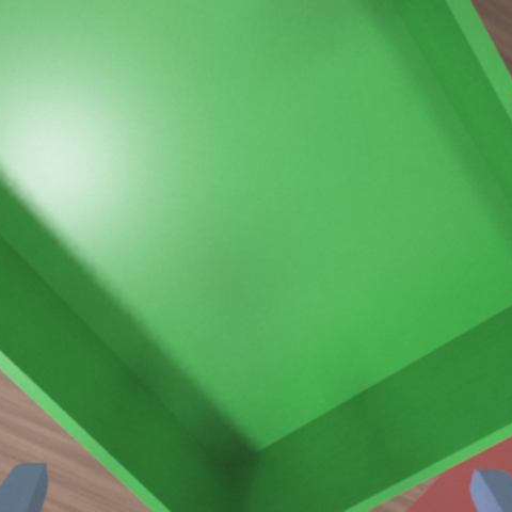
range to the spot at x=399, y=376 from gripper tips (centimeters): 21.3
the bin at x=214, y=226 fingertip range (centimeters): 17.3
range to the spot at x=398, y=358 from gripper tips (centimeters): 21.3
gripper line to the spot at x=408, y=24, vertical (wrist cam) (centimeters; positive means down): -6.8
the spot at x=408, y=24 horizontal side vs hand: right
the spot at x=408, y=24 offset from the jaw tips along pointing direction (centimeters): 16.6
